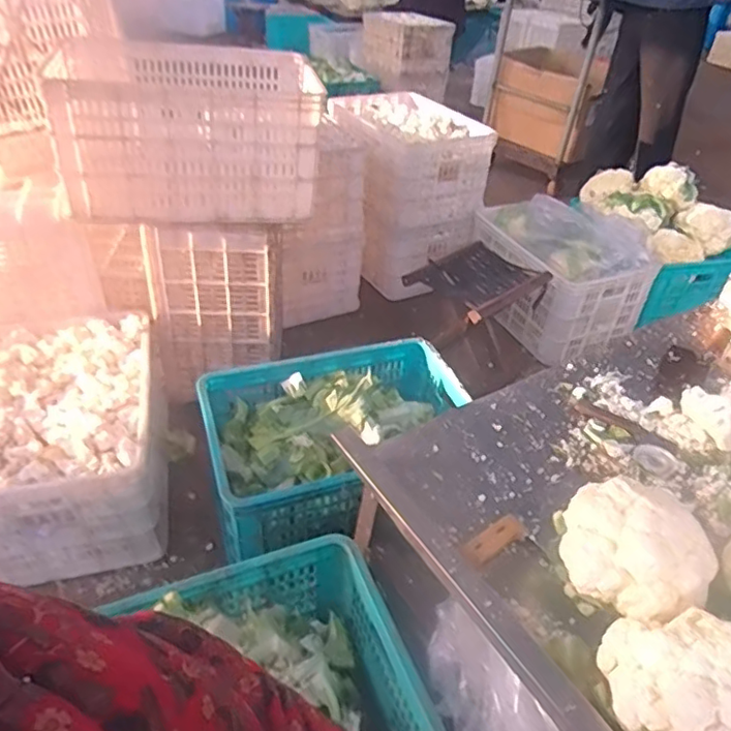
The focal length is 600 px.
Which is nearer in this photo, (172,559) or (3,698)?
(3,698)

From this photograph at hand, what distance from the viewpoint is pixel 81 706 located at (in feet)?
0.602

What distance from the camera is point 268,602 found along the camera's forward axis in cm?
95.6

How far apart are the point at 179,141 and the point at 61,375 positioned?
20.27 inches

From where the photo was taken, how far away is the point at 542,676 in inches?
24.07

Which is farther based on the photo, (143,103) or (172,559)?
(172,559)

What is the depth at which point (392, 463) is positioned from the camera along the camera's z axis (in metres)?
0.885

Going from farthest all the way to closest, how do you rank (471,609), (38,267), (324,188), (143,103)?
1. (324,188)
2. (38,267)
3. (143,103)
4. (471,609)

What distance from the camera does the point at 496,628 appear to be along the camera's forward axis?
648 mm

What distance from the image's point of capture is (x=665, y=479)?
36.17 inches

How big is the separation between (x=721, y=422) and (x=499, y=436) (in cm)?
36.4

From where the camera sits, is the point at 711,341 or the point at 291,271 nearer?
the point at 711,341

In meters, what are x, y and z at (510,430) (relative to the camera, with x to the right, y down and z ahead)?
(0.235, 0.106, 0.972)

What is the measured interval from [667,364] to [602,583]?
613 millimetres

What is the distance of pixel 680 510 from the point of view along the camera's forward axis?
0.719m

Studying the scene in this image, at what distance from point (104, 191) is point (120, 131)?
0.373 ft

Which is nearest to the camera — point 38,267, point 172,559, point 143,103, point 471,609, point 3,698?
point 3,698

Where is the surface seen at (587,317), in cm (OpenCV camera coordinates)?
(62.4, -13.4, 167.9)

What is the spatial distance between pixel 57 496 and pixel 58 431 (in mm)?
139

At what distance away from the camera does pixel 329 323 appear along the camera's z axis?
190.4 cm

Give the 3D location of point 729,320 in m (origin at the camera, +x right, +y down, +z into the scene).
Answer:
(0.798, -0.100, 1.311)

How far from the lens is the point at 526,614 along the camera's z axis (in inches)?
28.26

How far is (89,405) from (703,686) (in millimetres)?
1019
